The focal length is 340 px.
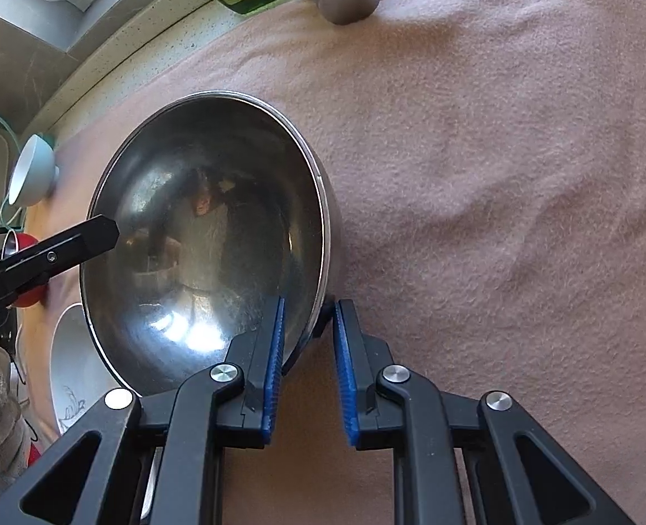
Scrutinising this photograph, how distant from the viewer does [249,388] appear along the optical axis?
0.08m

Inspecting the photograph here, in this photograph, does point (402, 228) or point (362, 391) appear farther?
point (402, 228)

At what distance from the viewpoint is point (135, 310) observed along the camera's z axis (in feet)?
0.55

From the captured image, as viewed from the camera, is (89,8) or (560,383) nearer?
(560,383)

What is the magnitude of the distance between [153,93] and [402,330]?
12.73 inches

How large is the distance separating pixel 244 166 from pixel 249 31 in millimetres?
174

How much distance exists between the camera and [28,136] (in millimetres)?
531

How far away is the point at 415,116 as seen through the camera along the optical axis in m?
0.17

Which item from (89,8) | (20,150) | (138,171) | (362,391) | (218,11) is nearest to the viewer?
(362,391)

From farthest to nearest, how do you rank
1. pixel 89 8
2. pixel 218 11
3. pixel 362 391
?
pixel 89 8 > pixel 218 11 > pixel 362 391

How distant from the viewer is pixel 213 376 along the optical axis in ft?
0.25

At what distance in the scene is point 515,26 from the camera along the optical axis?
0.481 feet

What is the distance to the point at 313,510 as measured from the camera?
0.18m

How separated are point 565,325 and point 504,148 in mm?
95

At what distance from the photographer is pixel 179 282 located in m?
0.17

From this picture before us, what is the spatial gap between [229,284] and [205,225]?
3.4 cm

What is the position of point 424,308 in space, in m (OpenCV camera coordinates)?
(0.051, 0.024, 0.167)

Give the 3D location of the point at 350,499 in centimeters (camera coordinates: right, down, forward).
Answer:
(1.8, 14.4, 17.1)

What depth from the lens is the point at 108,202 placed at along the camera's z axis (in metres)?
0.16

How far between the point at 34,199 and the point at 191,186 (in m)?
0.38

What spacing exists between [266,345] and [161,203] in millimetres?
121

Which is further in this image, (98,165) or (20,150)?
(20,150)

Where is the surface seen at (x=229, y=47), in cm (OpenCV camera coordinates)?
(-8.1, -18.6, 24.8)
